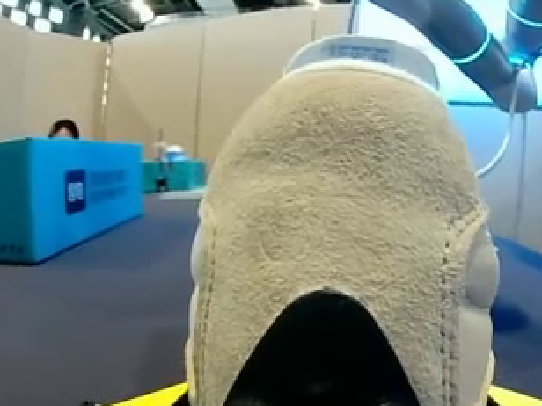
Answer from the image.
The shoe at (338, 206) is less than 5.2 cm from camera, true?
nope
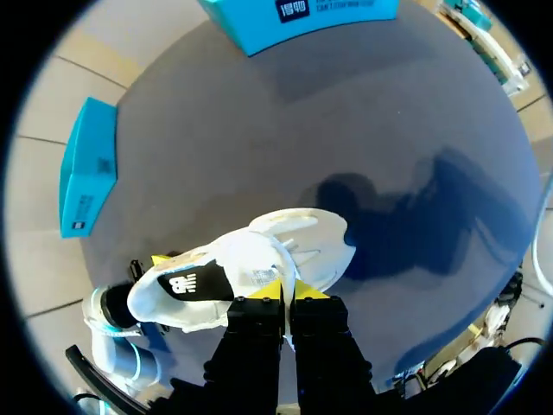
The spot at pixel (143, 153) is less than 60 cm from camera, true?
yep
